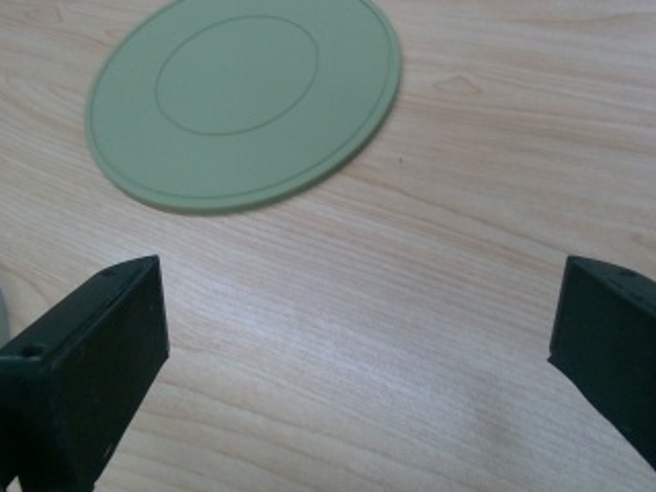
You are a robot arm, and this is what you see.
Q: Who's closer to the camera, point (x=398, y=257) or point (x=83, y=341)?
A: Point (x=83, y=341).
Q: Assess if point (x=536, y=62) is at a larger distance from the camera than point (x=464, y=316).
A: Yes.
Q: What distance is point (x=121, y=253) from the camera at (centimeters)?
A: 18.7 cm.
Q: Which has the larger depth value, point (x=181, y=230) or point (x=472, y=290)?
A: Point (x=181, y=230).
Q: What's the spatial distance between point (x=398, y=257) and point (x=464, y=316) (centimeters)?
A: 3.2 cm.
